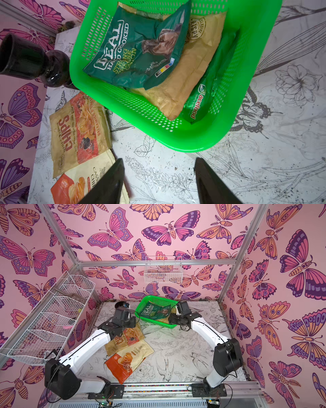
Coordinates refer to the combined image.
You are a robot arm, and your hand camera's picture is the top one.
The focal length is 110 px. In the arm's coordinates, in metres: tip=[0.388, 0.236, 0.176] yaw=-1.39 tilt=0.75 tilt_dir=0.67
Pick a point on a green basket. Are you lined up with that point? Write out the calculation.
Green basket: at (185, 145)
Going straight down, the gripper lands at: (180, 148)
Error right in the picture ≈ 0.006 m
Error up in the picture ≈ 0.005 m
Picture right, in the arm's axes = (cos(yaw), sin(yaw)) = (cos(-1.39), sin(-1.39)) = (0.180, -0.984)
Picture up, in the arm's axes = (-sin(yaw), cos(yaw)) = (0.984, 0.180)
Move = error right × picture right + error up × picture up = 0.006 × (0.180, -0.984) + 0.005 × (0.984, 0.180) = (0.006, -0.005) m
Target = tip + move = (0.388, 0.236) + (0.006, -0.005) = (0.394, 0.231) m
Distance to move = √(0.006² + (-0.005)²) = 0.008 m
Lined up (within 0.02 m)? 0.008 < 0.02, so yes
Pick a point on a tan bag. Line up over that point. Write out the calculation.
Tan bag: at (185, 79)
Going straight down, the gripper lands at: (180, 148)
Error right in the picture ≈ 0.002 m
Error up in the picture ≈ 0.103 m
Picture right, in the arm's axes = (cos(yaw), sin(yaw)) = (cos(-1.39), sin(-1.39)) = (0.180, -0.984)
Picture up, in the arm's axes = (-sin(yaw), cos(yaw)) = (0.984, 0.180)
Move = error right × picture right + error up × picture up = 0.002 × (0.180, -0.984) + 0.103 × (0.984, 0.180) = (0.102, 0.017) m
Target = tip + move = (0.388, 0.236) + (0.102, 0.017) = (0.490, 0.253) m
Distance to move = √(0.102² + 0.017²) = 0.103 m
Lined up to begin with (within 0.02 m)? 0.103 ≥ 0.02, so no
